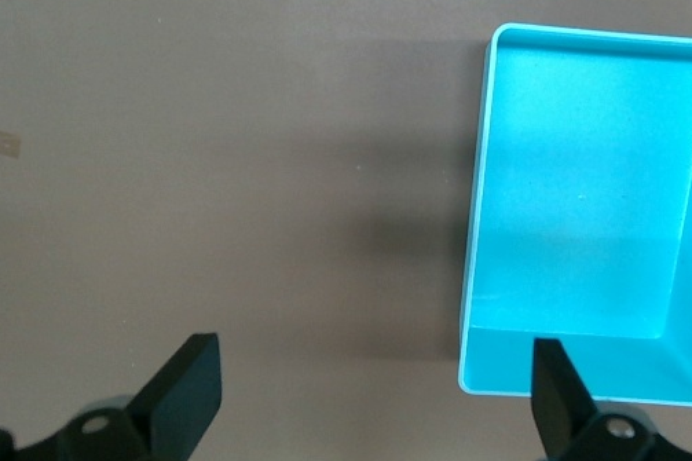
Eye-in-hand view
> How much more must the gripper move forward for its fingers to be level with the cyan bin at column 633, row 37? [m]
About 0.261 metres.
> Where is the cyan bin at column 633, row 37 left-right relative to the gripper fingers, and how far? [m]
Should be 0.182 metres to the right.
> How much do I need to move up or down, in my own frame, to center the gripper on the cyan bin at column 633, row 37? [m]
Offset is 0.123 metres up.
